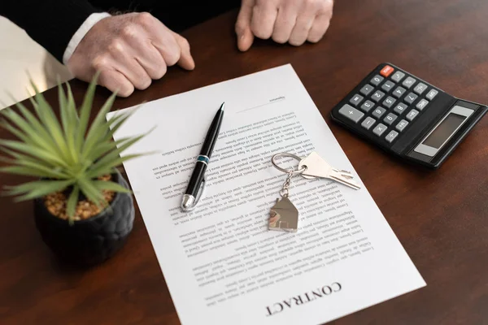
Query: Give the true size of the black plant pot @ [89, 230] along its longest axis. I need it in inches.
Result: 3.2 in
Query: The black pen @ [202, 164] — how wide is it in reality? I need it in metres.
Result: 0.011 m
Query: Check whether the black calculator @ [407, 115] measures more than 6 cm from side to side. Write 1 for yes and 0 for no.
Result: 1
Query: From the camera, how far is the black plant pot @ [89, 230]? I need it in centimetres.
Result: 68.7 cm
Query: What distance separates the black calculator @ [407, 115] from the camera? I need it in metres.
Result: 0.835 m
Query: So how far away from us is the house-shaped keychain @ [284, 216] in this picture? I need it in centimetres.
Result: 76.5 cm
